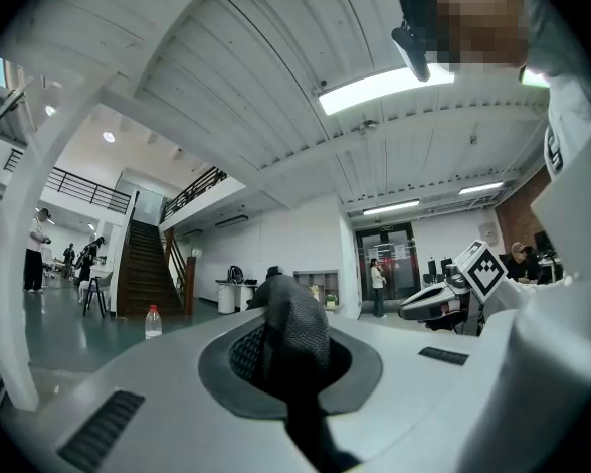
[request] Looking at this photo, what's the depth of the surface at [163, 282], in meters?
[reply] Approximately 2.901 meters.
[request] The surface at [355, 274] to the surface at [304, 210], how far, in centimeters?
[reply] That's roughly 202.4 centimeters.
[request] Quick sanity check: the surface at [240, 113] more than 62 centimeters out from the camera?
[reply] Yes.
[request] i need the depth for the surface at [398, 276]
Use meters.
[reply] About 4.206 meters from the camera.
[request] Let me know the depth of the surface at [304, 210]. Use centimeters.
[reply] Estimated at 321.3 centimeters.
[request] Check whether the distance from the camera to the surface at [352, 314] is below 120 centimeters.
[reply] No.
